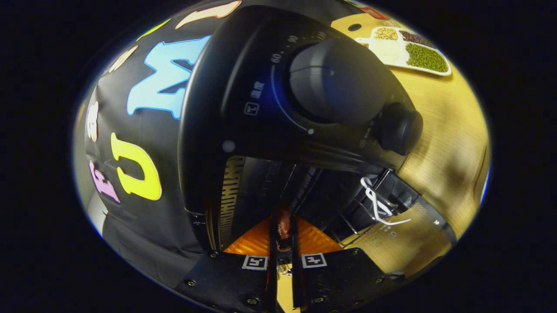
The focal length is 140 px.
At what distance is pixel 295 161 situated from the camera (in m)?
0.069

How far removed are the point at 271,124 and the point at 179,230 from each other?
0.639 m

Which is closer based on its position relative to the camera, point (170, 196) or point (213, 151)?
point (213, 151)

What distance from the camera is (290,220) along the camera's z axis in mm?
115

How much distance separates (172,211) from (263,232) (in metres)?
0.524

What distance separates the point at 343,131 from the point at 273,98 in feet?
0.123

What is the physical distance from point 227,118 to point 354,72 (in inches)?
1.89

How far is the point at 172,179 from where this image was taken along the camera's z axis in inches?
15.90

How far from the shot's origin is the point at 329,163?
7.8cm

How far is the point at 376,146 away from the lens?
75mm

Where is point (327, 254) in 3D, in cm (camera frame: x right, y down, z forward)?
(2.9, 6.6, 6.4)

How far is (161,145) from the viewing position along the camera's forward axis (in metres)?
0.343

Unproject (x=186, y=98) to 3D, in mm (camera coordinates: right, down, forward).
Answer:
(-31, -23, 35)

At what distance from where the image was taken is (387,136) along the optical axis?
0.065 metres

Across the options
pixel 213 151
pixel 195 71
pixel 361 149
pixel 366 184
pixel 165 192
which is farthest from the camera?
pixel 165 192

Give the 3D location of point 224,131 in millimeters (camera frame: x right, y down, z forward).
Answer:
(-20, -12, 48)

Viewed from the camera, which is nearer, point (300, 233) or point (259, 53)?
point (259, 53)

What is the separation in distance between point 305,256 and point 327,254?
14 millimetres

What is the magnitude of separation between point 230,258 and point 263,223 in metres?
0.059

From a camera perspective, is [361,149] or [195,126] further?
[361,149]

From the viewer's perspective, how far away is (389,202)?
78 mm

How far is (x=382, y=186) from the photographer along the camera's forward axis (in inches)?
4.21

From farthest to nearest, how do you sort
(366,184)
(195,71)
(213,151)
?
1. (366,184)
2. (213,151)
3. (195,71)
